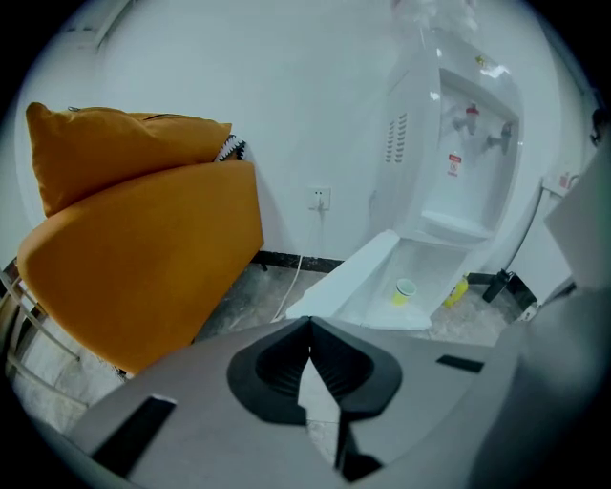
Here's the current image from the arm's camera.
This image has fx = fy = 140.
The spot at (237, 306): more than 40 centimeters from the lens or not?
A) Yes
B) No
A) Yes
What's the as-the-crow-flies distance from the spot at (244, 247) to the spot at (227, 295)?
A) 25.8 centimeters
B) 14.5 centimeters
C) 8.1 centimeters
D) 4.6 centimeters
A) 25.8 centimeters
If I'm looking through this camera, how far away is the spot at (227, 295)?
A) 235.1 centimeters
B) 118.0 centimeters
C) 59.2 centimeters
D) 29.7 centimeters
C) 59.2 centimeters
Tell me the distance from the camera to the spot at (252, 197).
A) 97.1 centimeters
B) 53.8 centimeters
B) 53.8 centimeters
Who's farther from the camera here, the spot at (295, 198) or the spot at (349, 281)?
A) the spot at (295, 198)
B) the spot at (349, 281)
A) the spot at (295, 198)
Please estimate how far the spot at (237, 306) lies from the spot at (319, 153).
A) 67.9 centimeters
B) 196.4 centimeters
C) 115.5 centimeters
A) 67.9 centimeters
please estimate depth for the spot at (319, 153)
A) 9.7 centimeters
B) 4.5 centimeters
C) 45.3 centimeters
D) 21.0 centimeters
C) 45.3 centimeters
